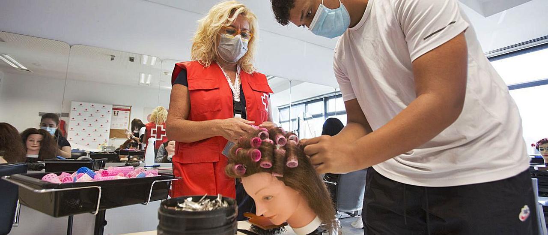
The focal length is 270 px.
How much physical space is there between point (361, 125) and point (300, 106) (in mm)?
3985

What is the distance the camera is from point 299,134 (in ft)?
16.4

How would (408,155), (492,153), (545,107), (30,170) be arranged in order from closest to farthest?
1. (492,153)
2. (408,155)
3. (30,170)
4. (545,107)

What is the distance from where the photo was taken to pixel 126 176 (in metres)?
1.03

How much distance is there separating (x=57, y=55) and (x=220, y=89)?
295 cm

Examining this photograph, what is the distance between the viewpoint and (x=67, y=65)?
126 inches

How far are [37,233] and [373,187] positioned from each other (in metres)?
2.29

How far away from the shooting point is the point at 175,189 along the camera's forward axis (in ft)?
4.23

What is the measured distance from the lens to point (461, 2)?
12.8 ft

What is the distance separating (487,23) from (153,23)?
518cm

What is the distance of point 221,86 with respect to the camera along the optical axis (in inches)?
54.0

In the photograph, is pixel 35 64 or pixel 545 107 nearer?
pixel 35 64

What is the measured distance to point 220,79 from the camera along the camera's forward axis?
1.40 meters

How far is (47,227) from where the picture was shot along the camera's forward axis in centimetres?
193

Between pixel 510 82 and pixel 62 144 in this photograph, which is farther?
pixel 510 82

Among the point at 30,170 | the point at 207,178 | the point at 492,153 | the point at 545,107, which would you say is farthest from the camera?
the point at 545,107

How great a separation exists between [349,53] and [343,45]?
6cm

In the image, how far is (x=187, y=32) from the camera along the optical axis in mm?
3920

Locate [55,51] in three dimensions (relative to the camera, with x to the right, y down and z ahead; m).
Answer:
(-2.55, -0.77, 3.15)

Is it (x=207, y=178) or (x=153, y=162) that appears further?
(x=153, y=162)

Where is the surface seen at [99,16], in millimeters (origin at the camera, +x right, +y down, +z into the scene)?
(-2155, -1249, 3350)

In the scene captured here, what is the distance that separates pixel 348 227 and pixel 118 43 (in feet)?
13.3

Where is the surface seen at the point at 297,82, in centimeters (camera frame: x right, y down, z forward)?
(43, -62, 487)
